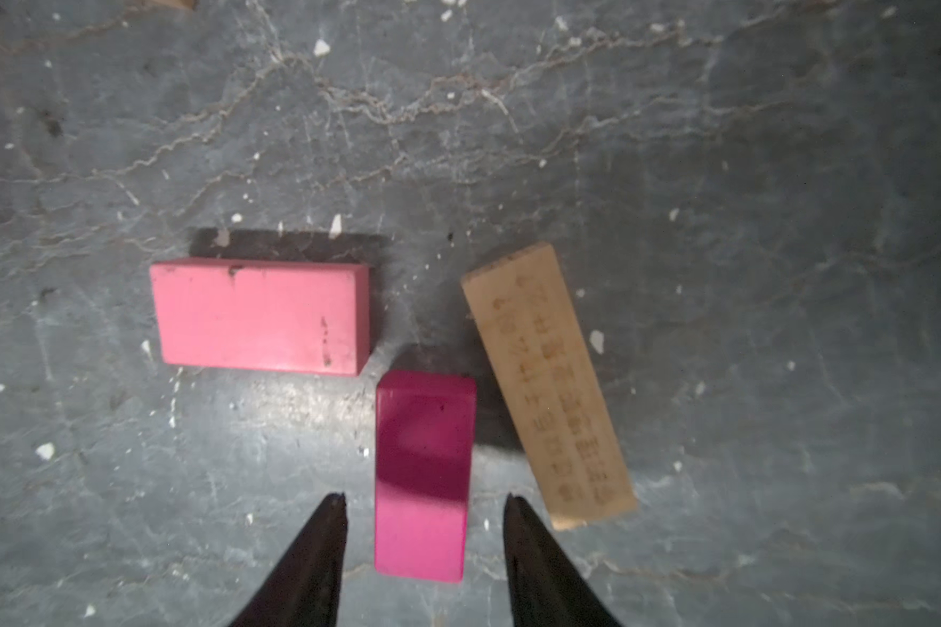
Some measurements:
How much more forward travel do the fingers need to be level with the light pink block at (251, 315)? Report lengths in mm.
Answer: about 26 millimeters
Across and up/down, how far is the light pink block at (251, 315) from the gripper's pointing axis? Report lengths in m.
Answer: 0.051 meters to the left, 0.041 meters up
